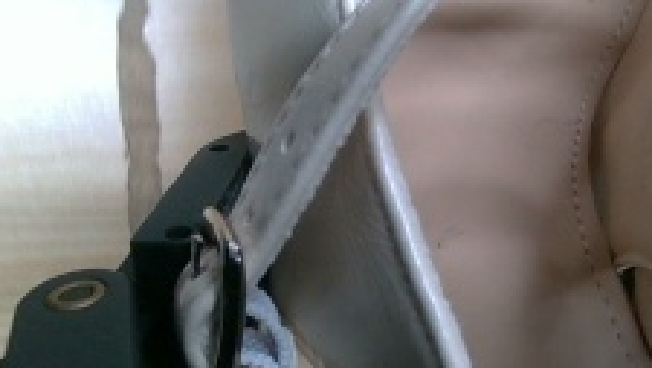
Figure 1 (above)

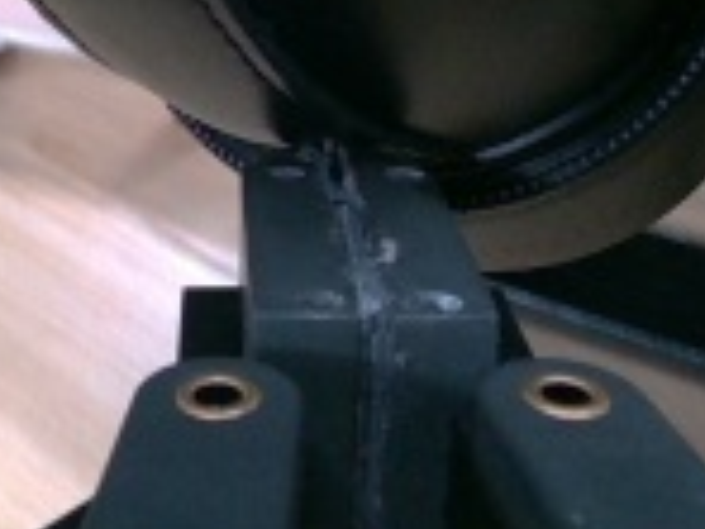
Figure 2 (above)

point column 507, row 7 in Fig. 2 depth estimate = 93 mm.
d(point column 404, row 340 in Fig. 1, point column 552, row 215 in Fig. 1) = 50 mm.
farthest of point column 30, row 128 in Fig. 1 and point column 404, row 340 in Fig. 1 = Point column 30, row 128 in Fig. 1.
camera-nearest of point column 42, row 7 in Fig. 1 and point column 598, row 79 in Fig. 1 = Point column 598, row 79 in Fig. 1.
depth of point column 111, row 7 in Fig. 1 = 163 mm.
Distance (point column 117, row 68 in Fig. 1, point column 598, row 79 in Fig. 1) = 117 mm.
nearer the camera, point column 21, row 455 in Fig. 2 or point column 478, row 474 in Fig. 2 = Point column 478, row 474 in Fig. 2.
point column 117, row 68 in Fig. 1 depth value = 163 mm.
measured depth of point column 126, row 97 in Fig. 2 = 311 mm.
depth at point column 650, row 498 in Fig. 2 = 67 mm.
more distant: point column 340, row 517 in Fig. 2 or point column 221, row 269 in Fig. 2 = Point column 221, row 269 in Fig. 2.
